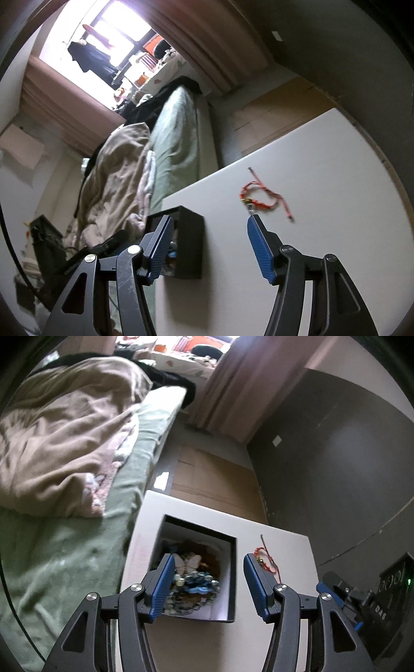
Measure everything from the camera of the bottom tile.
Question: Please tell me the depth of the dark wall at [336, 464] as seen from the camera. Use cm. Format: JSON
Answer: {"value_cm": 61.0}

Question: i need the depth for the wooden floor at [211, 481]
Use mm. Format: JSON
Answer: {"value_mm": 1048}

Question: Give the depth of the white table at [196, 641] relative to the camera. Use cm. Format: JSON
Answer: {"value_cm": 16.5}

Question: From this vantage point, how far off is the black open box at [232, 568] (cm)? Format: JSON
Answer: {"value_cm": 19.3}

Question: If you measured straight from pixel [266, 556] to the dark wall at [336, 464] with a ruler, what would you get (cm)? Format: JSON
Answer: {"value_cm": 73.4}

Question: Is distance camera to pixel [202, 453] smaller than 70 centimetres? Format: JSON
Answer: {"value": false}

